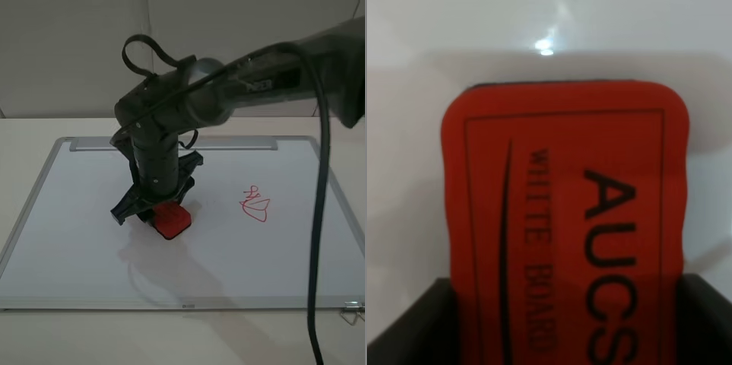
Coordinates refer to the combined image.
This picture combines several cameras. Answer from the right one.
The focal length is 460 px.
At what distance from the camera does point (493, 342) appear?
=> 0.112 m.
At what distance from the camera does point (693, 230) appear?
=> 0.133 m.
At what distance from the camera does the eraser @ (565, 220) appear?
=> 0.108 m.
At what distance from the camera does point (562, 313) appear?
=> 0.111 m.
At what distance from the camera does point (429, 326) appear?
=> 0.095 m.
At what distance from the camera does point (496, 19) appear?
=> 0.118 m.
